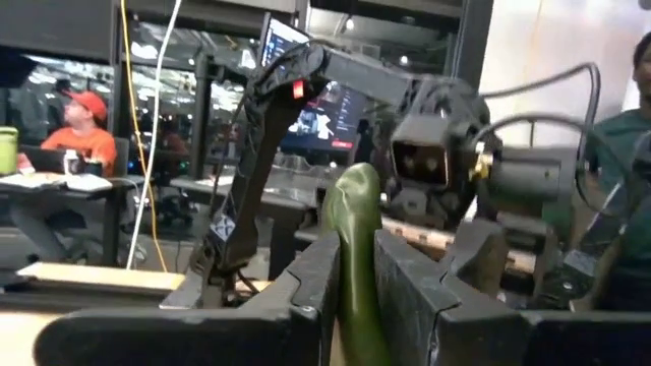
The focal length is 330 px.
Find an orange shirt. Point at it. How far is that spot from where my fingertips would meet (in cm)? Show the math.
Where the fingertips would meet: at (359, 243), depth ~ 11.0 cm
Orange shirt: at (94, 145), depth ~ 189.0 cm
Ahead = object depth - fingertip depth = 189.0 - 11.0 = 178.0 cm
Right of the fingertips ~ -136.8 cm
Down from the fingertips ~ -25.2 cm
Distance = sqrt(ahead**2 + right**2 + down**2) = sqrt(178.0**2 + (-136.8)**2 + (-25.2)**2) = 225.9 cm
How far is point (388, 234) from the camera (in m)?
0.100
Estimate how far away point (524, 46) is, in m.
2.864
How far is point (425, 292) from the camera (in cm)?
6.5
